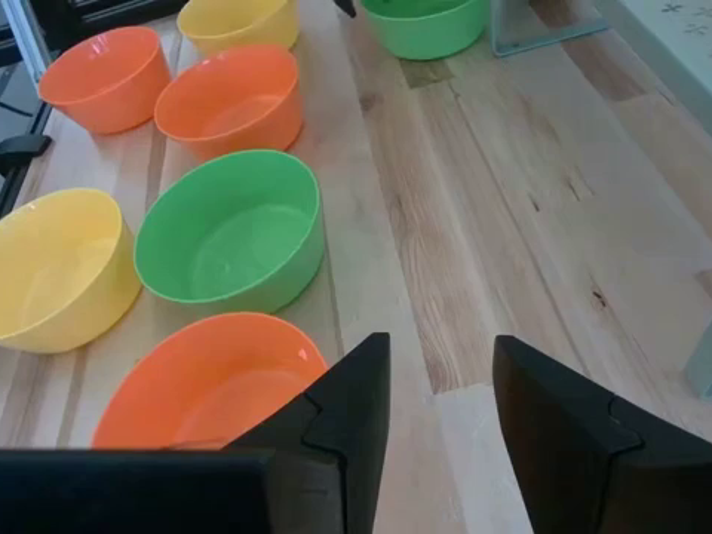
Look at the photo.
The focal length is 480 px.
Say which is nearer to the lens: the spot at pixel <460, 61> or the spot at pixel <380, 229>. the spot at pixel <380, 229>
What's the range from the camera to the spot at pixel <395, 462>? 23.6 centimetres
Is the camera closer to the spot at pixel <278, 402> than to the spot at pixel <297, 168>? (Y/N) Y
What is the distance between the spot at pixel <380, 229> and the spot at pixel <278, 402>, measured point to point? 13.0 centimetres
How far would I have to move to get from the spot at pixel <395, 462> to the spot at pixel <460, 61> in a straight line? 33.5 centimetres
